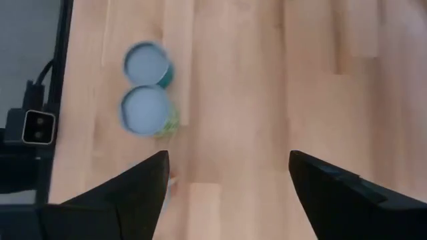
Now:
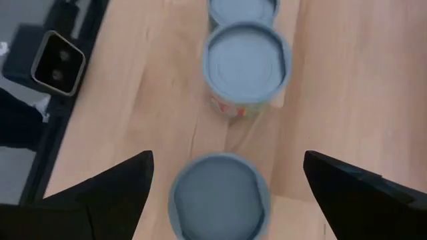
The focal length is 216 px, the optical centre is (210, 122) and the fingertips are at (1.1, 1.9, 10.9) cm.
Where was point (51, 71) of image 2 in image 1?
[34, 133]
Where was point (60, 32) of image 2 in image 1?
[34, 108]
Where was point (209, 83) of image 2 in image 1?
[127, 130]
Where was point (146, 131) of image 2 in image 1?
[104, 156]
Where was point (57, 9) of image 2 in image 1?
[28, 92]
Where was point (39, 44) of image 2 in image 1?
[23, 120]
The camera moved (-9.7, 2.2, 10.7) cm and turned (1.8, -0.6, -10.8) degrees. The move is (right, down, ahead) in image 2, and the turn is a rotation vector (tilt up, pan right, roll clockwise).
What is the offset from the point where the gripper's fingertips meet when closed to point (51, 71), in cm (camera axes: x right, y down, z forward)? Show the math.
Same point in image 1: (34, 133)
Lens distortion: small
Corrected for the turn = (34, 133) rotated by (-1.8, 0.6, 10.8) degrees = (38, 107)
Disparity in y = 107 - 71 = 36 px
Pixels from centre = 107 - 122 = -15 px
Depth = (focal length * move down - pixels from centre * move ahead) / disparity = (216 * 2.2 - (-15) * 10.7) / 36 = (475.2 - (-160.5)) / 36 = 635.7 / 36 = 17.7 cm
Right of the camera ~ -13.2 cm
Down from the camera ~ -4.2 cm
From the fingertips = (right, down, depth) - fingertips = (-13.2, -4.2, 17.7) - (1.1, 1.9, 10.9) = (-14.3, -6.1, 6.8) cm
Between the fingers? no
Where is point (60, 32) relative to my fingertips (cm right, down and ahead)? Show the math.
Same point in image 1: (34, 108)
Lens distortion: small
Corrected for the turn = (34, 108) rotated by (-1.8, 0.6, 10.8) degrees = (43, 83)
Disparity in y = 83 - 32 = 51 px
Pixels from centre = 83 - 122 = -39 px
Depth = (focal length * move down - pixels from centre * move ahead) / disparity = (216 * 2.2 - (-39) * 10.7) / 51 = (475.2 - (-417.3)) / 51 = 892.5 / 51 = 17.5 cm
Right of the camera ~ -12.4 cm
Down from the camera ~ -7.4 cm
From the fingertips = (right, down, depth) - fingertips = (-12.4, -7.4, 17.5) - (1.1, 1.9, 10.9) = (-13.5, -9.3, 6.6) cm
Between the fingers? no
